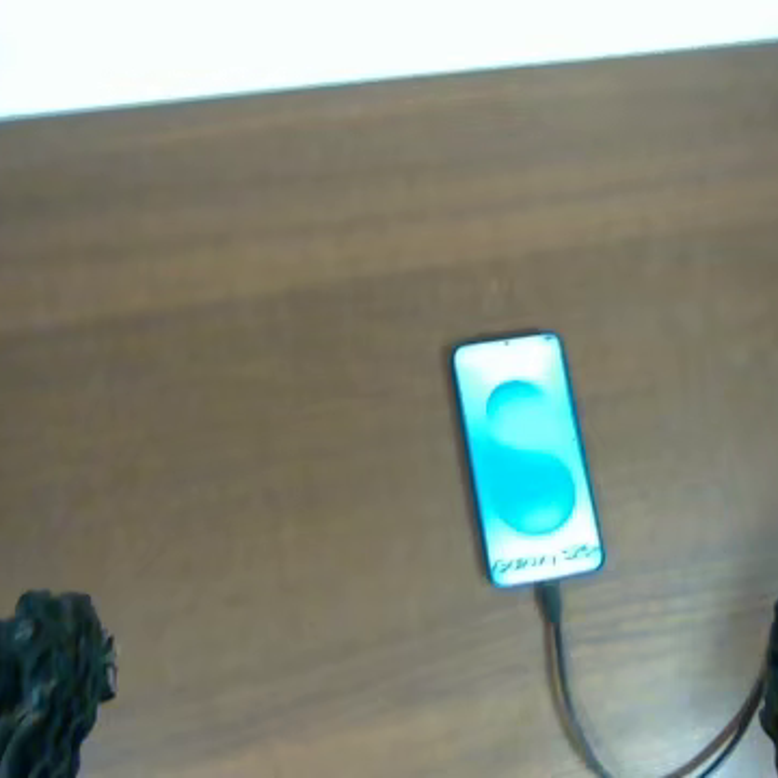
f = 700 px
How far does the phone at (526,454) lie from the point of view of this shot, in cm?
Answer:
The phone at (526,454) sits about 45.8 cm away.
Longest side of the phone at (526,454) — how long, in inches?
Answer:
Somewhere around 6.2 in.
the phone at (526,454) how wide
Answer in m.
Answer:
Something like 0.076 m.
